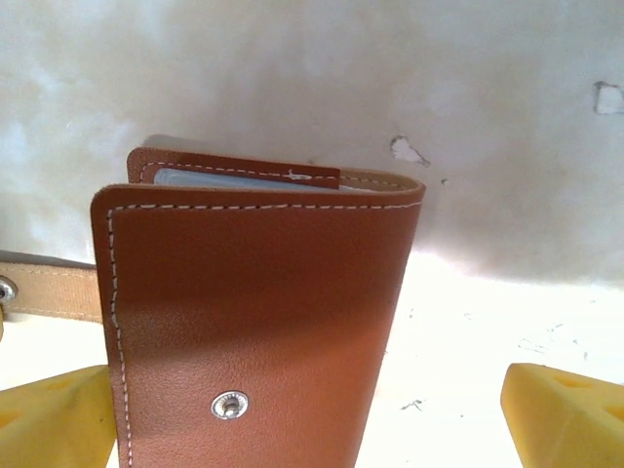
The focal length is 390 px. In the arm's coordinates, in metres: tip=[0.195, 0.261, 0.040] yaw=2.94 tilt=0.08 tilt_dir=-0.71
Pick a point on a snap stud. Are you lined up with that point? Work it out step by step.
Snap stud: pixel (231, 404)
Going straight down, the gripper lands at: (314, 383)
Offset right in the image ≈ -0.019 m
Offset up in the image ≈ -0.002 m
Image right, in the arm's axes = (cos(yaw), sin(yaw)) = (cos(2.94), sin(2.94)) = (-0.980, 0.200)
Image up, in the arm's axes = (-sin(yaw), cos(yaw)) = (-0.200, -0.980)
Move = offset right · image right + offset up · image up = -0.019 · (-0.980, 0.200) + (-0.002) · (-0.200, -0.980) = (0.019, -0.002) m
Target = tip + move = (0.195, 0.261) + (0.019, -0.002) = (0.214, 0.259) m
Length of the move = √(0.019² + (-0.002)²) = 0.019 m
Lined up (within 0.02 m)? 0.019 < 0.02, so yes
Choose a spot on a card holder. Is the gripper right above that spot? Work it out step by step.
Card holder: pixel (264, 323)
Going straight down, the gripper lands at: (314, 383)
Offset right in the image ≈ -0.010 m
Offset up in the image ≈ 0.020 m
Image right, in the arm's axes = (cos(yaw), sin(yaw)) = (cos(2.94), sin(2.94)) = (-0.980, 0.200)
Image up, in the arm's axes = (-sin(yaw), cos(yaw)) = (-0.200, -0.980)
Move = offset right · image right + offset up · image up = -0.010 · (-0.980, 0.200) + 0.020 · (-0.200, -0.980) = (0.006, -0.022) m
Target = tip + move = (0.195, 0.261) + (0.006, -0.022) = (0.201, 0.239) m
Length of the move = √(0.006² + (-0.022)²) = 0.023 m
Lined up (within 0.02 m)? 0.023 ≥ 0.02, so no
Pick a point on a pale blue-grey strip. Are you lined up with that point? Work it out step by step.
Pale blue-grey strip: pixel (225, 177)
Going straight down, the gripper lands at: (314, 383)
Offset right in the image ≈ -0.026 m
Offset up in the image ≈ 0.043 m
Image right, in the arm's axes = (cos(yaw), sin(yaw)) = (cos(2.94), sin(2.94)) = (-0.980, 0.200)
Image up, in the arm's axes = (-sin(yaw), cos(yaw)) = (-0.200, -0.980)
Move = offset right · image right + offset up · image up = -0.026 · (-0.980, 0.200) + 0.043 · (-0.200, -0.980) = (0.017, -0.047) m
Target = tip + move = (0.195, 0.261) + (0.017, -0.047) = (0.212, 0.214) m
Length of the move = √(0.017² + (-0.047)²) = 0.050 m
Lined up (within 0.02 m)? 0.050 ≥ 0.02, so no
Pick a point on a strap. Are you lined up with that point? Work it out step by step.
Strap: pixel (49, 287)
Going straight down, the gripper lands at: (314, 383)
Offset right in the image ≈ -0.089 m
Offset up in the image ≈ 0.005 m
Image right, in the arm's axes = (cos(yaw), sin(yaw)) = (cos(2.94), sin(2.94)) = (-0.980, 0.200)
Image up, in the arm's axes = (-sin(yaw), cos(yaw)) = (-0.200, -0.980)
Move = offset right · image right + offset up · image up = -0.089 · (-0.980, 0.200) + 0.005 · (-0.200, -0.980) = (0.086, -0.023) m
Target = tip + move = (0.195, 0.261) + (0.086, -0.023) = (0.281, 0.238) m
Length of the move = √(0.086² + (-0.023)²) = 0.089 m
Lined up (within 0.02 m)? 0.089 ≥ 0.02, so no
